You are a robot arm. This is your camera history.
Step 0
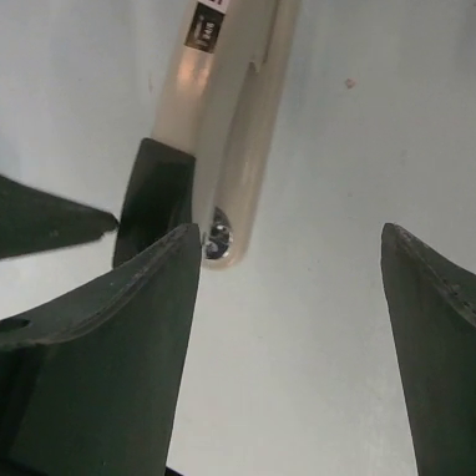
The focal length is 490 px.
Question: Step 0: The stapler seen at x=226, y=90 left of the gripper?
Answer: yes

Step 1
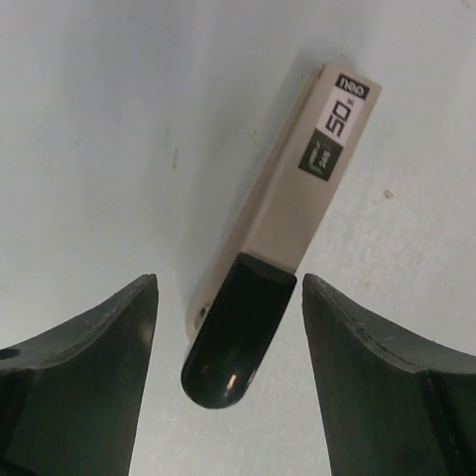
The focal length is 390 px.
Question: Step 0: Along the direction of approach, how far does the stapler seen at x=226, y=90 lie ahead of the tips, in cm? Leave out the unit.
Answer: 6.1

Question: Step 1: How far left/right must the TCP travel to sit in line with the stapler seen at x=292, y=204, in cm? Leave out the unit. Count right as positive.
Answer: +2.5

